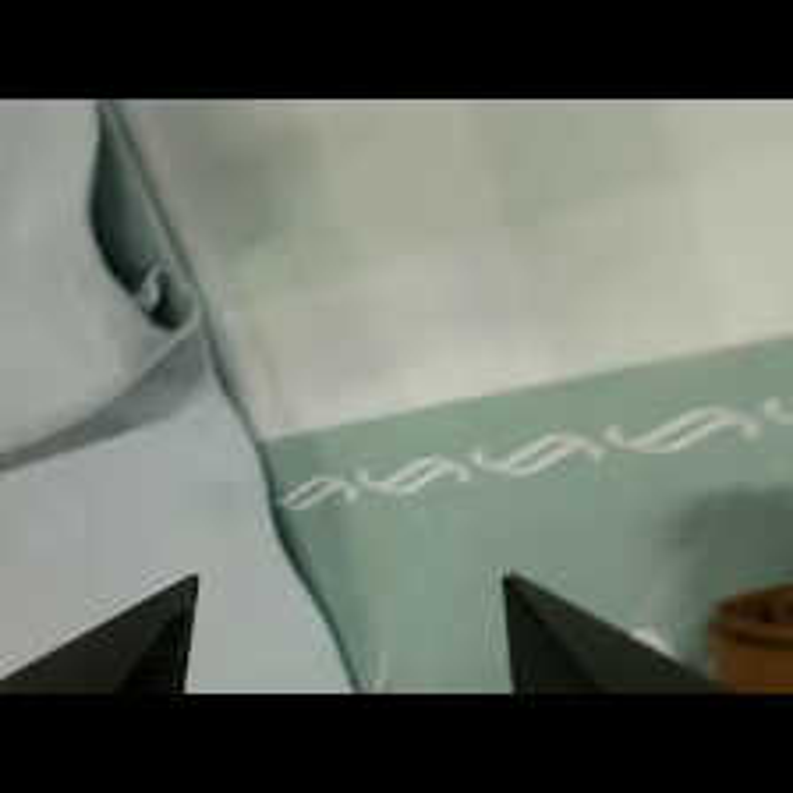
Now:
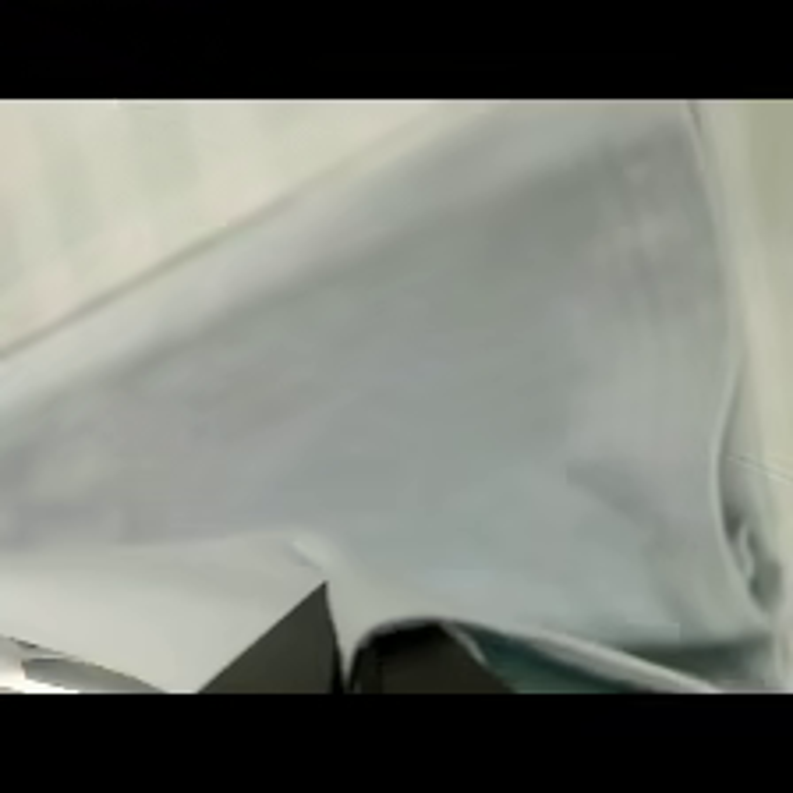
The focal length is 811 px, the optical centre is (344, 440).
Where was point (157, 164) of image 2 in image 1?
out of view
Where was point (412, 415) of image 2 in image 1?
out of view
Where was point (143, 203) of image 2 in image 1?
out of view
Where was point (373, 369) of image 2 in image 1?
out of view
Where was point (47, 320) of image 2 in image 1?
out of view
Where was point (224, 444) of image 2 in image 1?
out of view
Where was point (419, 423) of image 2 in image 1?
out of view
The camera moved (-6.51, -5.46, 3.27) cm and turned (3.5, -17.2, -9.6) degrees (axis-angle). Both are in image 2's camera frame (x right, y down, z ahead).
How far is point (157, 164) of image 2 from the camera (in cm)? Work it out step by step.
Match in image 1: out of view, so can't triangulate
Depth by eye ≈ 32.7 cm
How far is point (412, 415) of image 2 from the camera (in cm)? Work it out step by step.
Match in image 1: out of view, so can't triangulate
Depth by eye ≈ 27.1 cm
